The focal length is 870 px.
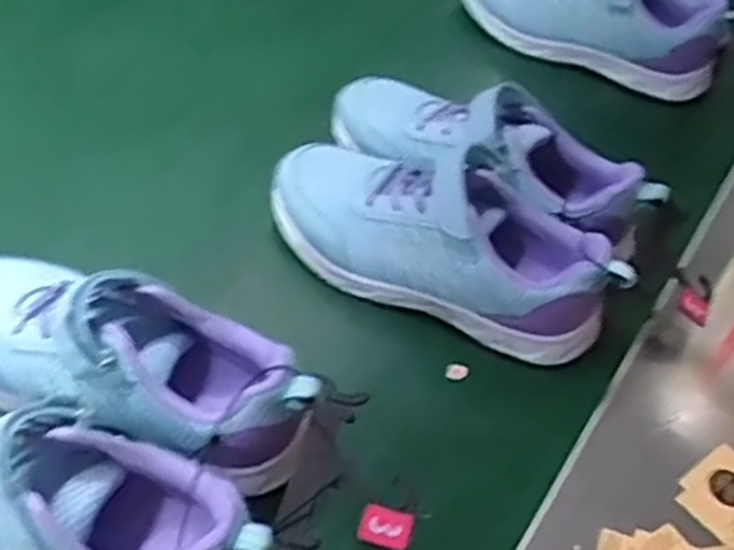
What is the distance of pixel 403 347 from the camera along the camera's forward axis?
0.576 meters

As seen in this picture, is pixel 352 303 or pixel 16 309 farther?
pixel 352 303

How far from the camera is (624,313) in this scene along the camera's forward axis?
54.8 centimetres

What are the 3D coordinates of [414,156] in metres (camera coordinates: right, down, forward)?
(0.033, -0.083, 0.606)

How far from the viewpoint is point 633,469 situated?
657mm

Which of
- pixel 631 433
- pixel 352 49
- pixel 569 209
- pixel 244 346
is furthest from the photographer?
pixel 352 49

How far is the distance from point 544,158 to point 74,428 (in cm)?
36.4

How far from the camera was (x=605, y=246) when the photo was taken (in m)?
0.542

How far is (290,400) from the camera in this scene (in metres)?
0.444

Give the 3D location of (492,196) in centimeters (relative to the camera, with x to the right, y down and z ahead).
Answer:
(8.0, -5.1, 55.7)

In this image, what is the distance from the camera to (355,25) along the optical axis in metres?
1.387

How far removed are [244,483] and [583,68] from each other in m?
0.477

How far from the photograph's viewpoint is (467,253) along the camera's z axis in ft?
1.742

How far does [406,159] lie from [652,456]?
0.287 metres

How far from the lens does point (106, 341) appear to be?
44.9cm

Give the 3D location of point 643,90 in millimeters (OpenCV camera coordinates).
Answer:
(236, -158, 739)

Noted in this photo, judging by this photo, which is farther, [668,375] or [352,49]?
[352,49]

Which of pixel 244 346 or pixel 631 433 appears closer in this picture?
pixel 244 346

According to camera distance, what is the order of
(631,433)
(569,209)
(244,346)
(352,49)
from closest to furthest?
(244,346) → (569,209) → (631,433) → (352,49)

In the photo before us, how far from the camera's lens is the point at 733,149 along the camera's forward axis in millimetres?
949

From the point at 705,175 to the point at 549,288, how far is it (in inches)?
22.60

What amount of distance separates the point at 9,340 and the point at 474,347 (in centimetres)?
28.0

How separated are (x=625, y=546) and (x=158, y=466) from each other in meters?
0.245
